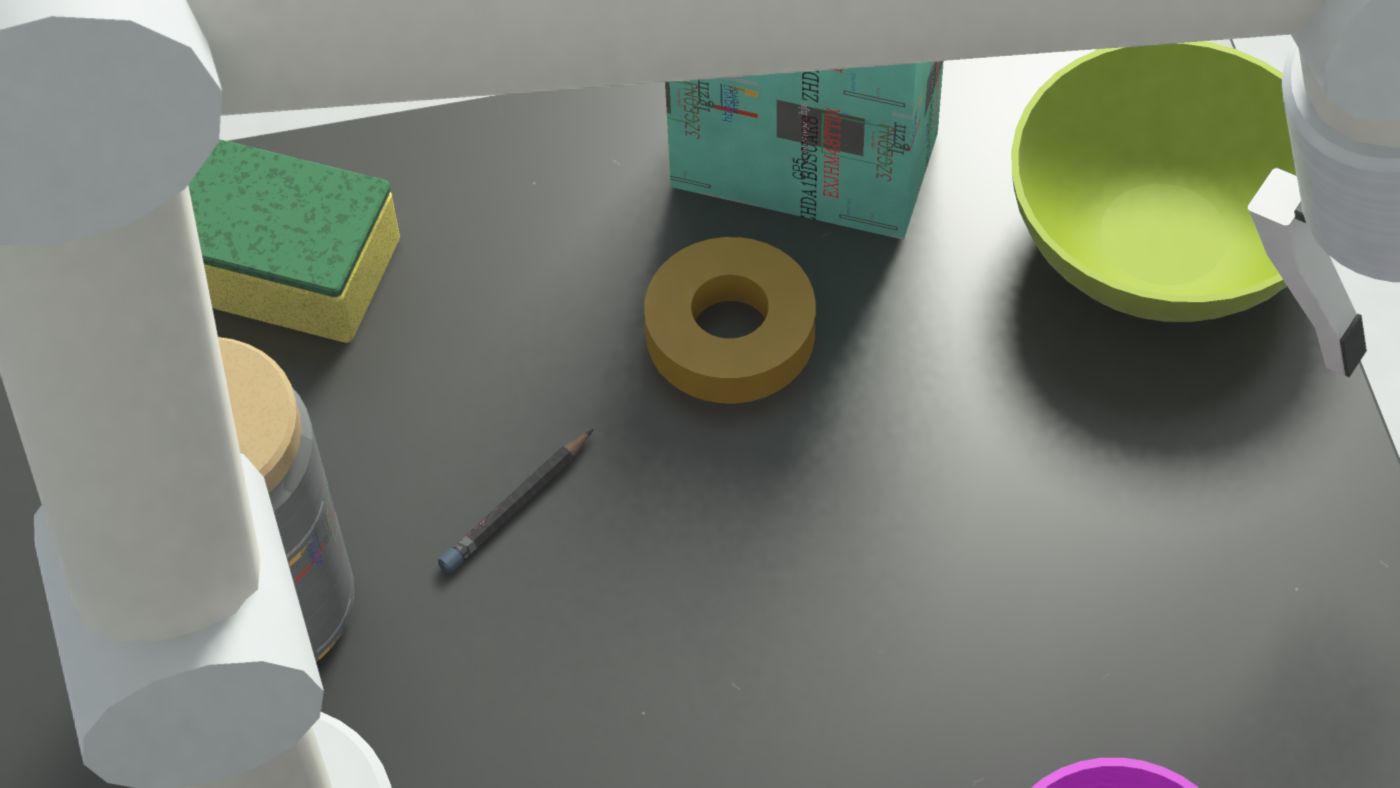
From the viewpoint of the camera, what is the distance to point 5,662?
1.04 meters

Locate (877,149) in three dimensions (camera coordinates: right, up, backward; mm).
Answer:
(72, 100, -1092)

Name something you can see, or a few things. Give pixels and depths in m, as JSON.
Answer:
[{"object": "bowl", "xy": [1155, 177], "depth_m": 1.148}, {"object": "sponge", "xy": [291, 238], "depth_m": 1.098}]

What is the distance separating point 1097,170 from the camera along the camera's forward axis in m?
1.15

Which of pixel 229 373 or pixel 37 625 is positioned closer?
pixel 229 373

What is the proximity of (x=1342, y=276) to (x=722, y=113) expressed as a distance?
1.10m

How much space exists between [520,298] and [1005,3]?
478 millimetres

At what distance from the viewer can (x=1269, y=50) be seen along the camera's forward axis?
221.1cm

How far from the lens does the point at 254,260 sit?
109.2 cm

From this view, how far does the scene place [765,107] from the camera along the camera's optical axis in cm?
109.1

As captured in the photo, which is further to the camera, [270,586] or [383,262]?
[383,262]

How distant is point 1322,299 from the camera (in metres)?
0.97

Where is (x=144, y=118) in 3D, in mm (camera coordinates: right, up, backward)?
(-121, 60, -583)

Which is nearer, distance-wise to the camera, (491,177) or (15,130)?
(15,130)

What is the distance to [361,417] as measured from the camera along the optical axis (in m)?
1.10

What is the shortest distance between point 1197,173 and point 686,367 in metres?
0.24

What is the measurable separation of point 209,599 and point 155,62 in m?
0.25

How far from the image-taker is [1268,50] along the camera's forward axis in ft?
7.25
